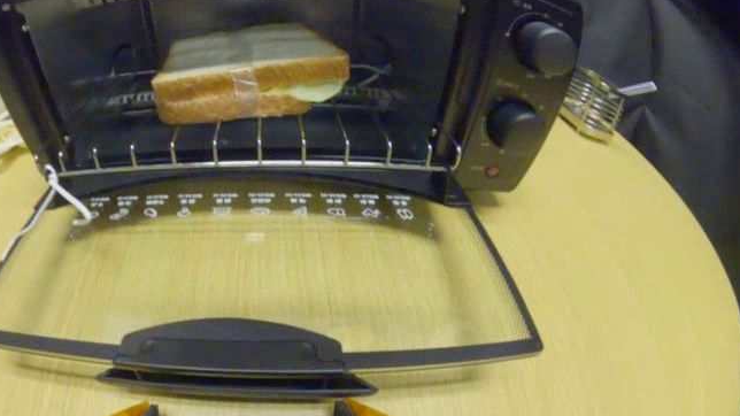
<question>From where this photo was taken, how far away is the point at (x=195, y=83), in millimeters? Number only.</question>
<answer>161</answer>
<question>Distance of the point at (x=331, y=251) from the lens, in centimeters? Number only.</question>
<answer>21.3</answer>
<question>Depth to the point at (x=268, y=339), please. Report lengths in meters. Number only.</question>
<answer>0.121</answer>
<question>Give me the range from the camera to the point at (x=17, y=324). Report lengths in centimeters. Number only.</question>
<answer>12.3</answer>
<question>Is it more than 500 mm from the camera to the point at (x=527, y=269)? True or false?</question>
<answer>False.</answer>
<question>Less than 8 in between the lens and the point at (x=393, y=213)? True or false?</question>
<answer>False.</answer>
